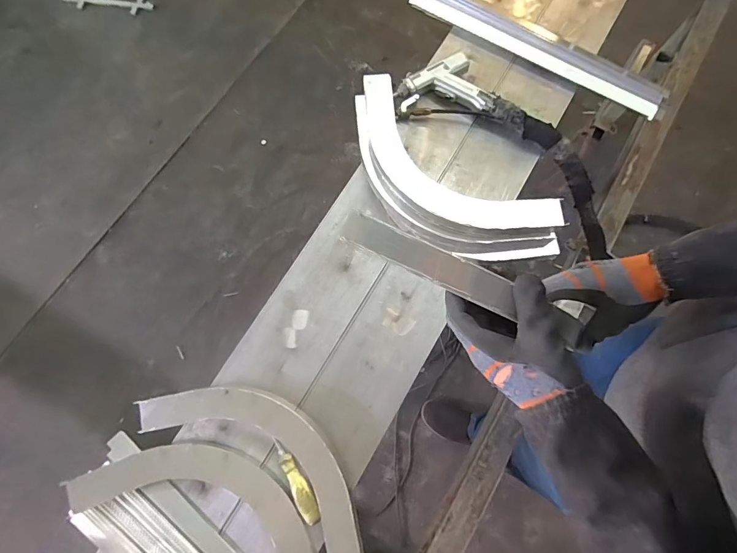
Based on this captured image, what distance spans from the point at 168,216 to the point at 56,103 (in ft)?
2.192

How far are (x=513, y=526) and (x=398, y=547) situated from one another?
35.7 centimetres

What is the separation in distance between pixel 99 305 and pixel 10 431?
449 mm

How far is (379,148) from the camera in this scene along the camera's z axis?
717 millimetres

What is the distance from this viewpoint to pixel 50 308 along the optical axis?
135.1cm

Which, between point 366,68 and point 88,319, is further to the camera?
point 366,68

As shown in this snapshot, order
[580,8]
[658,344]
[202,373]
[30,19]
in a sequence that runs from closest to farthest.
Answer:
[658,344] < [580,8] < [202,373] < [30,19]

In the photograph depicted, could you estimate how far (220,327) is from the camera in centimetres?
137.3

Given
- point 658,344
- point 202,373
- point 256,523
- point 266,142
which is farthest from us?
point 266,142

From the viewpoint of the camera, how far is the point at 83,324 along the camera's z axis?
1333 mm

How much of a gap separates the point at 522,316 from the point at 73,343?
1485mm

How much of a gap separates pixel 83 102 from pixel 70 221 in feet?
1.658

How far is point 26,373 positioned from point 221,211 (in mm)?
811

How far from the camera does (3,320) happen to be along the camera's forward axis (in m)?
1.345

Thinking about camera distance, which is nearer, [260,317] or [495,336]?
[495,336]

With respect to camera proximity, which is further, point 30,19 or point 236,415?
point 30,19

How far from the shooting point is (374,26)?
1.641 m

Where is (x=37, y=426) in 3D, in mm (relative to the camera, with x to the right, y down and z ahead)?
(-1033, 467, 1249)

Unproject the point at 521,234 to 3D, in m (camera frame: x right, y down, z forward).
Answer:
(0.264, -0.073, 0.692)

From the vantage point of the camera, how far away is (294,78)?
5.101ft

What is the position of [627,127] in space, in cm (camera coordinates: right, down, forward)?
(81.8, -47.2, 126.6)

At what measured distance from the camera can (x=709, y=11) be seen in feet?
3.414

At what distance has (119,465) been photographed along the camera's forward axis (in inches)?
24.64
